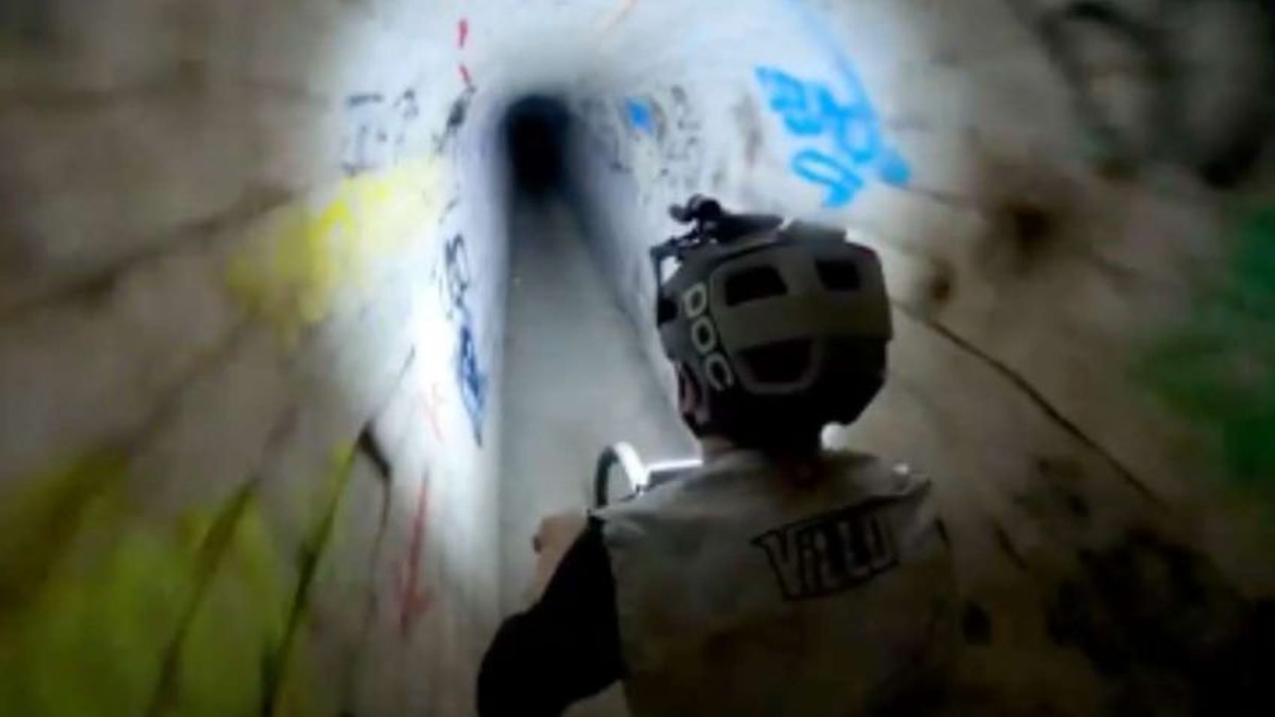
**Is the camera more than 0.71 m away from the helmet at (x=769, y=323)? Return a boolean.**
true

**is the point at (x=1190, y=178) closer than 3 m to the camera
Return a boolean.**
true

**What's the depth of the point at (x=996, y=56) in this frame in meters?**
approx. 1.92 m

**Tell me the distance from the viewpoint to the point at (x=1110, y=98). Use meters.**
approx. 1.76 m

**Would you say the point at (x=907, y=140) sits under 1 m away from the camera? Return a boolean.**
false

